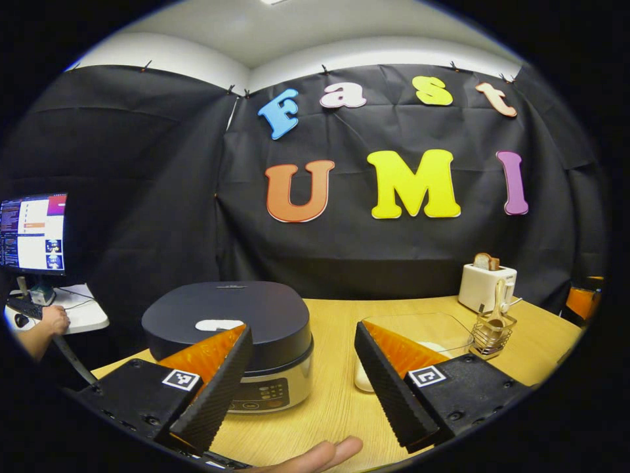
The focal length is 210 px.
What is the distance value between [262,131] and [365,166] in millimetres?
536

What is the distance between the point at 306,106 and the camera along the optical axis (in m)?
0.772

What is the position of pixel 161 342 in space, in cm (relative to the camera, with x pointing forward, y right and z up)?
(12.6, -13.6, -10.8)

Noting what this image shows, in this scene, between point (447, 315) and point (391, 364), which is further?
point (447, 315)

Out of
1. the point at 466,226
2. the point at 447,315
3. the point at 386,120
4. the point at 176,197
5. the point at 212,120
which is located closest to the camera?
the point at 447,315

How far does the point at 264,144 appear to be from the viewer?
84.1 cm

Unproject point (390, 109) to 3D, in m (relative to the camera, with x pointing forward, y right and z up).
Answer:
(0.637, 0.300, 0.564)

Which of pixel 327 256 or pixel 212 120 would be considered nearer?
pixel 327 256

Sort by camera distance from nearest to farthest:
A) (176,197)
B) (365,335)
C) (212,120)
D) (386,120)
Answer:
(365,335) → (386,120) → (176,197) → (212,120)

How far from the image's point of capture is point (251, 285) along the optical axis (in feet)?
1.021

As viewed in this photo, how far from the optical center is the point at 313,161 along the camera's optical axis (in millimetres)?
750

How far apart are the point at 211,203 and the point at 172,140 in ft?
1.336

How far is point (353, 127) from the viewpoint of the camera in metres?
0.690

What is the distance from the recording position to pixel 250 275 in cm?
80.3

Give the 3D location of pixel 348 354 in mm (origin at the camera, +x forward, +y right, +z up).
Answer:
(357, 70, -271)

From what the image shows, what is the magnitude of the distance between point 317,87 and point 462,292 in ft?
3.694

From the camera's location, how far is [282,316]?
0.201 m

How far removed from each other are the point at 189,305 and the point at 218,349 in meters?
0.144

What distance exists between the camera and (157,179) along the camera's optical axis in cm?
66.3

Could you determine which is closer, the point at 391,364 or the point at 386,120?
the point at 391,364

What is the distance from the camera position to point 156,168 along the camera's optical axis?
653mm

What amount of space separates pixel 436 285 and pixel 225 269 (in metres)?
0.837

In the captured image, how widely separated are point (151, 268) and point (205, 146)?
678 millimetres
